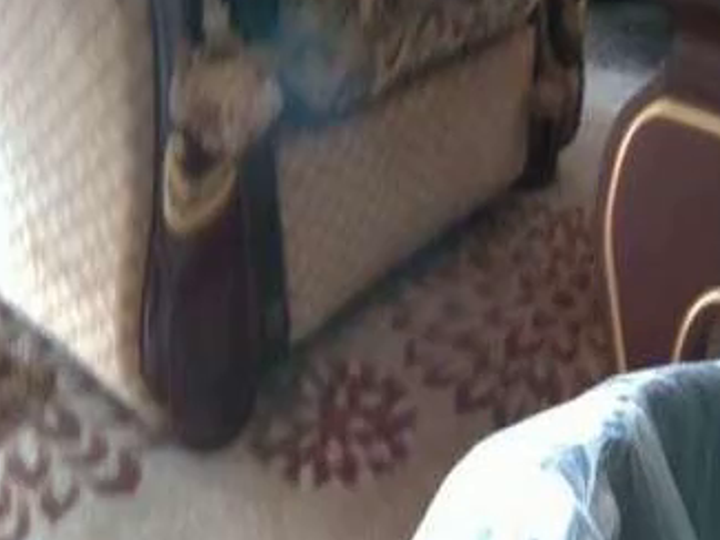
* **viewer distance to the surface at column 89, row 483:** 887 mm
* **lens-to-surface at column 696, row 107 distance:** 535 mm
* **the surface at column 313, row 142 to the surface at column 89, row 483 straight line:** 399 mm
